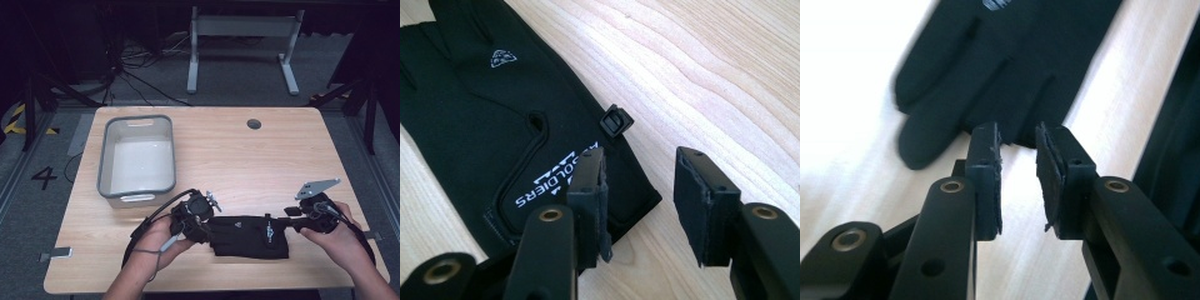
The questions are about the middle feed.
the glove seen at x=477, y=125 depth from viewpoint = 0.16m.
3D distance between the glove seen at x=477, y=125 and the spot at pixel x=426, y=67 = 0.06m.
Euclidean distance the spot at pixel x=534, y=250 to the spot at pixel x=640, y=242 = 0.11m.
